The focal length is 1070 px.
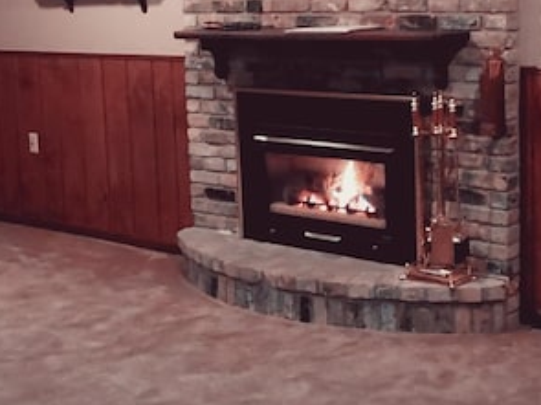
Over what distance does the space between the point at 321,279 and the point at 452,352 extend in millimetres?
606

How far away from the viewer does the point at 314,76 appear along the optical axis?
14.7 feet

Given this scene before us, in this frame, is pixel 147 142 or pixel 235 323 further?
pixel 147 142

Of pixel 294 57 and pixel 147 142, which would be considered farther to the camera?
pixel 147 142

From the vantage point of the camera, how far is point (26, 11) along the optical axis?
5.90m

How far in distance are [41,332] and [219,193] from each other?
109 centimetres

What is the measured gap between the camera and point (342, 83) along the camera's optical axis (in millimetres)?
4374

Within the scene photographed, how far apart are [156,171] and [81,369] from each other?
5.71 feet

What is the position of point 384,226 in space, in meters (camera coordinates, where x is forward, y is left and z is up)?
(4.30, -0.46, -0.10)

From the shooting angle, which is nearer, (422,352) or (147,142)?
(422,352)

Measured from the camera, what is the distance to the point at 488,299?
3965 mm

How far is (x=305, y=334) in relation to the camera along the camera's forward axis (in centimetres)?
410

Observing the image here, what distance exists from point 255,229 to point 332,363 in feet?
3.70

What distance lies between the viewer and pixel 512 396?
3.43m

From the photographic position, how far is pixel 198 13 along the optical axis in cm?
486

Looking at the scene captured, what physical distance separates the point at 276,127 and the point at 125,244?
4.47 ft

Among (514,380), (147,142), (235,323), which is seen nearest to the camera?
(514,380)

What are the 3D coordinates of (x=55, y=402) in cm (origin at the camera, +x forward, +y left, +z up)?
(357, 70, -65)

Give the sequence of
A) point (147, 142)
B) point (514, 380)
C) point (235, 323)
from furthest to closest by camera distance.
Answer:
point (147, 142), point (235, 323), point (514, 380)

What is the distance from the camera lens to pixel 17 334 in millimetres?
4264

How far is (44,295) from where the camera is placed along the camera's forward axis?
4766mm

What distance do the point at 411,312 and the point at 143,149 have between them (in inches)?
77.7

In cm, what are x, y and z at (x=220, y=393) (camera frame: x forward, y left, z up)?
(357, 16, -62)
